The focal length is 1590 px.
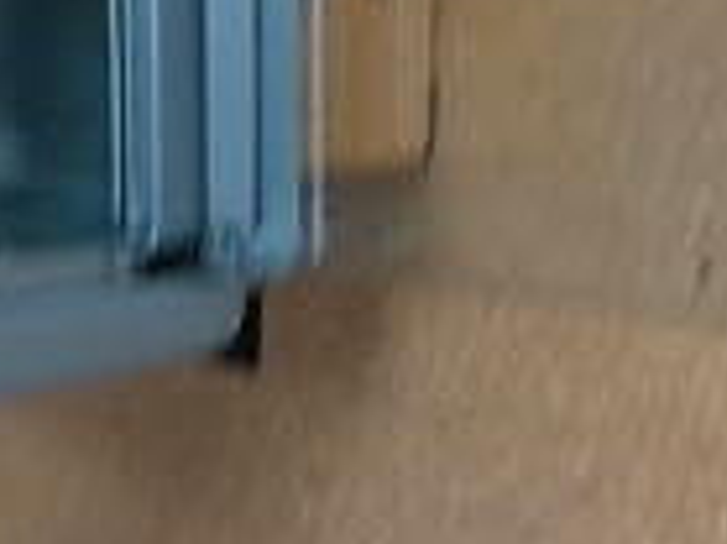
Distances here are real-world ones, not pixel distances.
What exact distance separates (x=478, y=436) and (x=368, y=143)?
0.080m

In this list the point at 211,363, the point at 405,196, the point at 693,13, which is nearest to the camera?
the point at 693,13

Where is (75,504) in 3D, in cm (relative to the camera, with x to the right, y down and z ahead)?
(-9.4, 7.6, 53.9)

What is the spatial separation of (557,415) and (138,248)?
111 millimetres

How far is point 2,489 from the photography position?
1.867ft

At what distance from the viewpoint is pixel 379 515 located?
0.438 m

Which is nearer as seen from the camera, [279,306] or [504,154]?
[504,154]

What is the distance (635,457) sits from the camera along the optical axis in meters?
0.375

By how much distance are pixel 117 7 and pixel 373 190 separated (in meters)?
0.102

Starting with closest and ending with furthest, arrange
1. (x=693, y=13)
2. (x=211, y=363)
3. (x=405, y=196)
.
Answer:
(x=693, y=13), (x=405, y=196), (x=211, y=363)

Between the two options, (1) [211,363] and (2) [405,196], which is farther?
(1) [211,363]

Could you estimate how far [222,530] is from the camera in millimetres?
486

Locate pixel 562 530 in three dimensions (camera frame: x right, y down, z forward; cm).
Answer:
(4.8, 6.3, 39.3)

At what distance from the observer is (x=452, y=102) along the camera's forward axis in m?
0.399

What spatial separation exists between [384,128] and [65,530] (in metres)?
0.219

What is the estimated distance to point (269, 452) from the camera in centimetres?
46.6

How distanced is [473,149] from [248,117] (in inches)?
2.80

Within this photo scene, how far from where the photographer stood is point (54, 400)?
0.540m

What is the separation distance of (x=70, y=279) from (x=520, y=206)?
0.113m

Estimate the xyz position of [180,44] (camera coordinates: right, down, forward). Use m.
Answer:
(-0.040, -0.050, 0.348)

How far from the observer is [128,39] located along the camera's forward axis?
0.346 m

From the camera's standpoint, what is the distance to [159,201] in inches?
13.81
